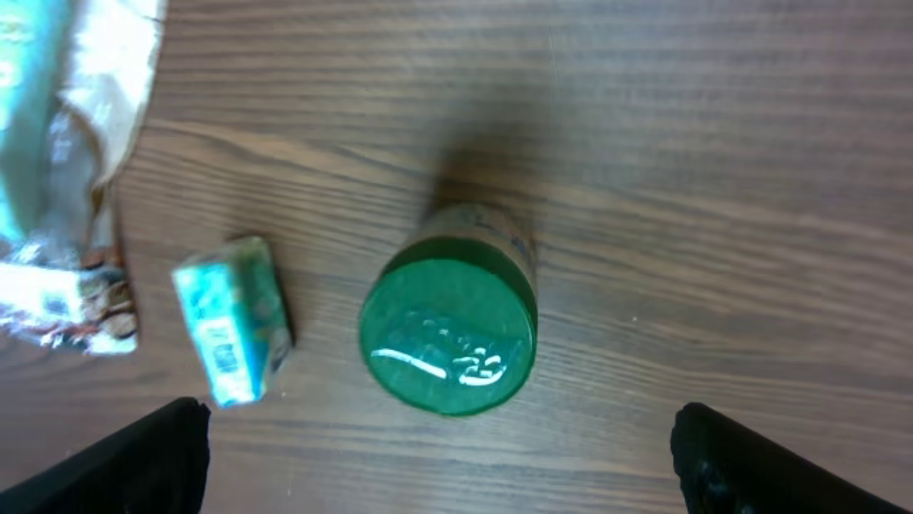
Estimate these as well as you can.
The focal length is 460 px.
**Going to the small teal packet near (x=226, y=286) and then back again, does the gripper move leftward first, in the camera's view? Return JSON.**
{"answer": "yes"}

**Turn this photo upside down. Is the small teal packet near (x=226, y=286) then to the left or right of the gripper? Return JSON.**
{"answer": "right"}

